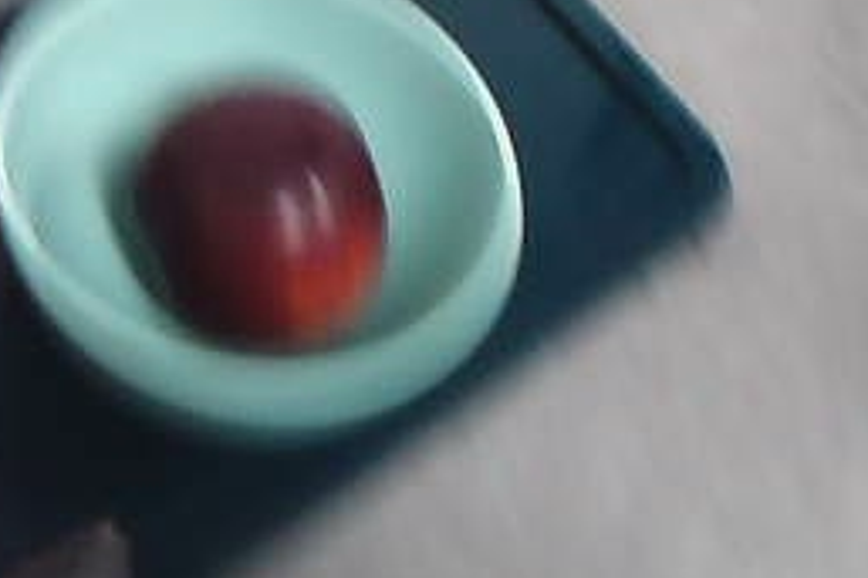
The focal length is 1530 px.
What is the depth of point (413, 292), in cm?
38.7
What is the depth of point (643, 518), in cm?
40.9
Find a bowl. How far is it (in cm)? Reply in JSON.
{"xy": [160, 21], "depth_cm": 38.5}
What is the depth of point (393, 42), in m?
0.40
